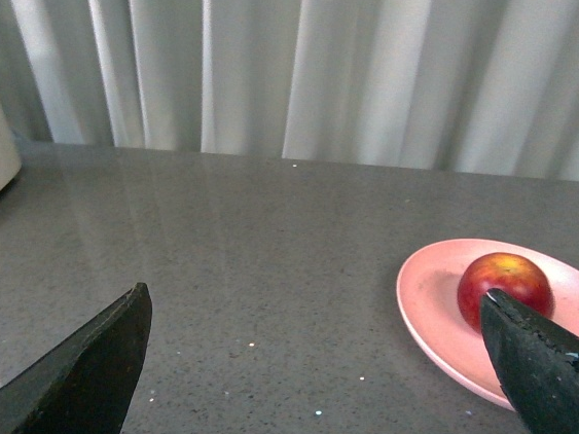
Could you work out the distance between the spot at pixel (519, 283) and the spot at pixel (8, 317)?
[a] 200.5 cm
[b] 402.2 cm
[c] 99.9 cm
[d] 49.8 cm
[d] 49.8 cm
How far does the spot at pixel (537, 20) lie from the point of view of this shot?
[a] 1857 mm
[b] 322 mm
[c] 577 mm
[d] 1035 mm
[c] 577 mm
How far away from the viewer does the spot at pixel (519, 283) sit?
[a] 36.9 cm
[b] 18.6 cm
[a] 36.9 cm
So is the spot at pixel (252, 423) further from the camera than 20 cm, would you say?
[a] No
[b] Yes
[b] Yes
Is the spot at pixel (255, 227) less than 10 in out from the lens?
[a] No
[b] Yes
[a] No
